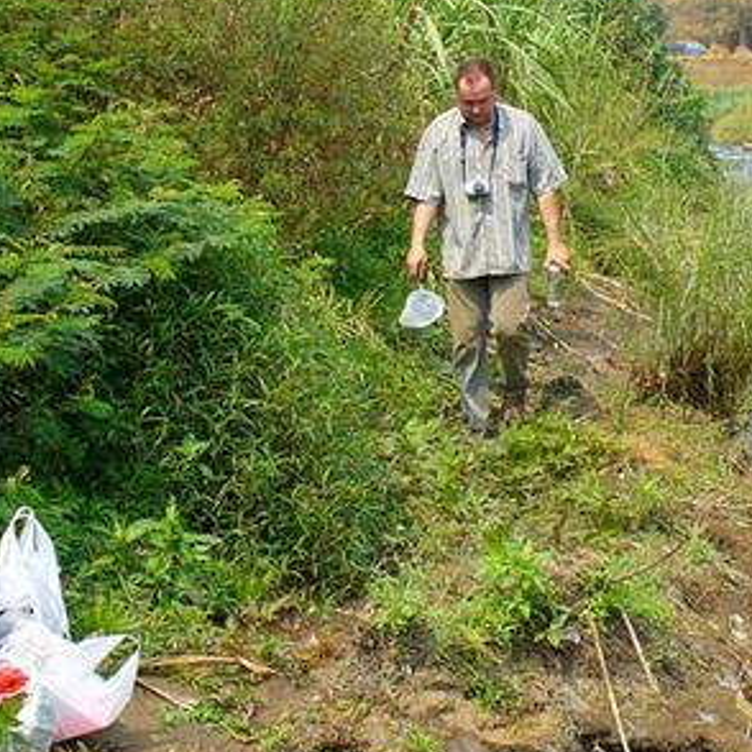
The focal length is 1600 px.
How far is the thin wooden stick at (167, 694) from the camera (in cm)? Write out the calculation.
Edges: (137, 681), (193, 707)
Physical size: about 16.9 cm
Size in pixels = sqrt((193 - 137)^2 + (707 - 681)^2) = 62 px
Distance from the camera = focal length * physical size / size in pixels = 1600 * 16.9 / 62 = 436.1 cm
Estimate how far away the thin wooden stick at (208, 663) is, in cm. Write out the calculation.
Edges: (141, 661), (275, 668)
Physical size: about 38.1 cm
Size in pixels = sqrt((275 - 141)^2 + (668 - 661)^2) = 134 px
Distance from the camera = focal length * physical size / size in pixels = 1600 * 38.1 / 134 = 454.9 cm
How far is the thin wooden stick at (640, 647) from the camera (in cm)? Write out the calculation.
Edges: (622, 610), (657, 694)
Physical size: about 30.0 cm
Size in pixels = sqrt((657 - 622)^2 + (694 - 610)^2) = 91 px
Distance from the camera = focal length * physical size / size in pixels = 1600 * 30.0 / 91 = 527.5 cm
